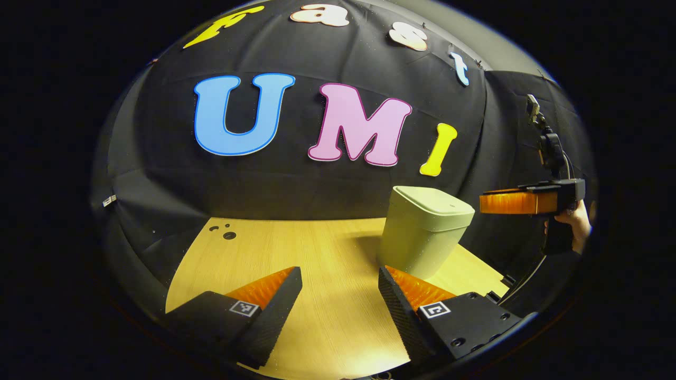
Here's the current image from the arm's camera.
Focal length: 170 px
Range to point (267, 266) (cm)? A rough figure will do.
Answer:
45
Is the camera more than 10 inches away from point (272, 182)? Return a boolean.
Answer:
True
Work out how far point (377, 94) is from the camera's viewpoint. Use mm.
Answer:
501
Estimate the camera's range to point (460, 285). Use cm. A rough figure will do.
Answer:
39
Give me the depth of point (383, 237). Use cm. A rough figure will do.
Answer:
53
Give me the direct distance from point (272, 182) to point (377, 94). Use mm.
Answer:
530
